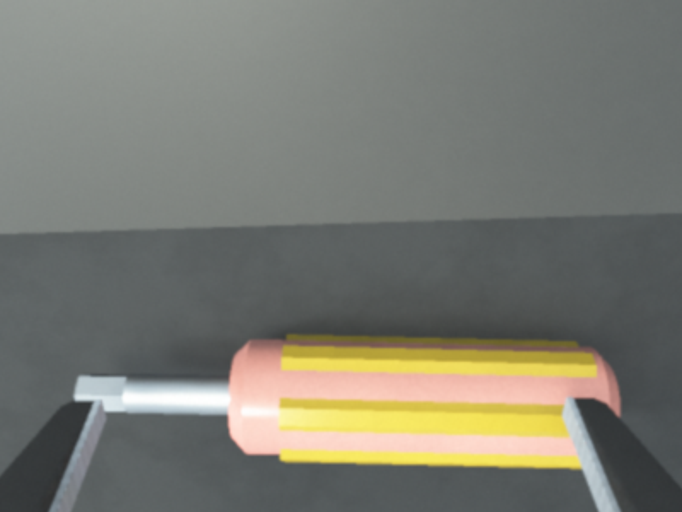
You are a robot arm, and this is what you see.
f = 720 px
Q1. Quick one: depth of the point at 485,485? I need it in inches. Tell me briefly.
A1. The point at 485,485 has a depth from the camera of 6.9 in.

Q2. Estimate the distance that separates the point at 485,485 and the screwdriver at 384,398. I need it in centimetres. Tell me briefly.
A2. Measured point to point, the point at 485,485 and the screwdriver at 384,398 are 5.7 cm apart.

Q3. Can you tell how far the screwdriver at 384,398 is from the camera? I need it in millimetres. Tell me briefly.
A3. The screwdriver at 384,398 sits 135 mm from the camera.

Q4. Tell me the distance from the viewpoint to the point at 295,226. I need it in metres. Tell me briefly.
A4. The z-distance from the camera to the point at 295,226 is 0.142 m.

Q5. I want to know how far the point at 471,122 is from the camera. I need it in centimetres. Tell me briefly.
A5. Along the camera's viewing axis, the point at 471,122 is 13.0 cm out.

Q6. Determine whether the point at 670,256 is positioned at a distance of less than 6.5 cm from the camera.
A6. no

